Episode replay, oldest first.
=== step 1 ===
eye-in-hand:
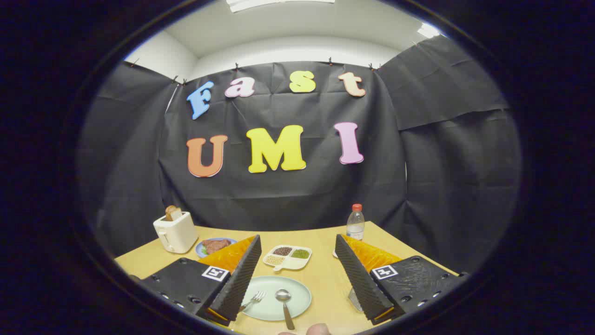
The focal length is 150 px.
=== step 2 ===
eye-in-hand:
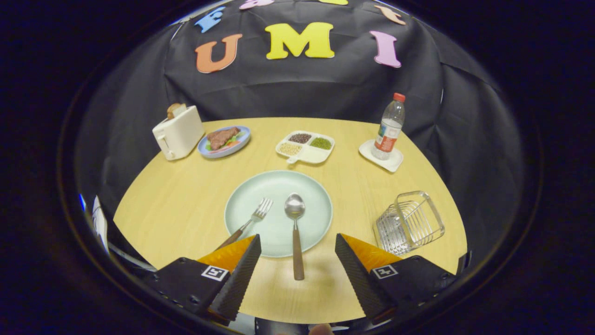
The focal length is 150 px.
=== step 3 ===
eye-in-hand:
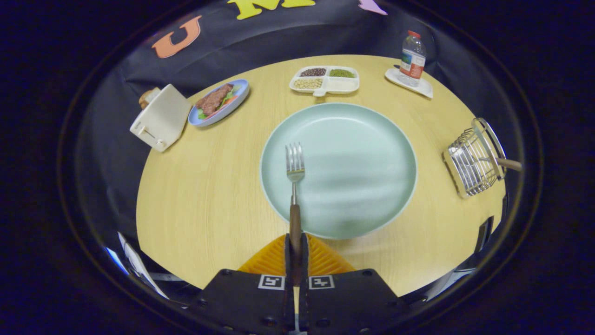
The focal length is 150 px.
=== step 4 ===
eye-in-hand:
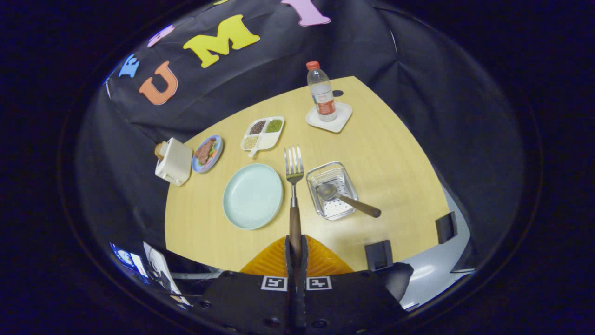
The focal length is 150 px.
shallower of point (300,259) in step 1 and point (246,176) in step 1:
point (300,259) in step 1
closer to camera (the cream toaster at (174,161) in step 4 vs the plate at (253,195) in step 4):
the plate
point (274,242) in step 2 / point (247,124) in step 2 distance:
23.0 inches
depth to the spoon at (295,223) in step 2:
9.6 inches
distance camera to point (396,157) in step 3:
6.8 inches
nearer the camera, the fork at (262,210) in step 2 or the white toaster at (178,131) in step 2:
the fork
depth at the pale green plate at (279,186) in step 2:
12.7 inches
